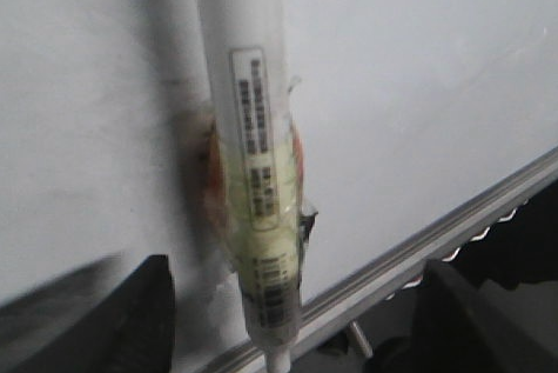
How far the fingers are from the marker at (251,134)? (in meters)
The marker at (251,134) lies roughly 0.035 meters from the fingertips.

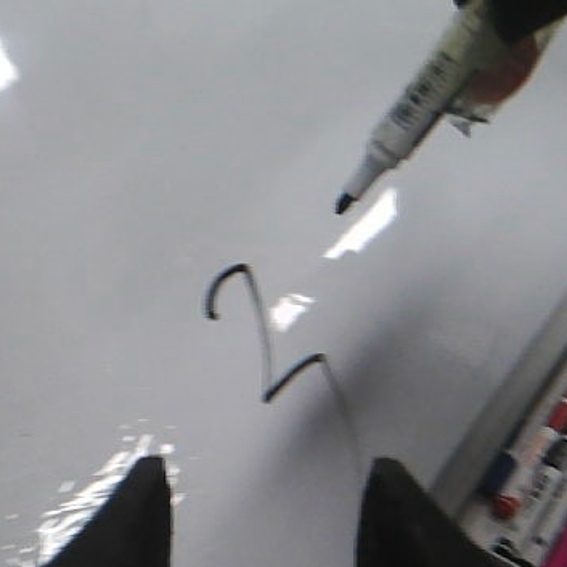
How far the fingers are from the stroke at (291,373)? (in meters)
The stroke at (291,373) lies roughly 0.241 meters from the fingertips.

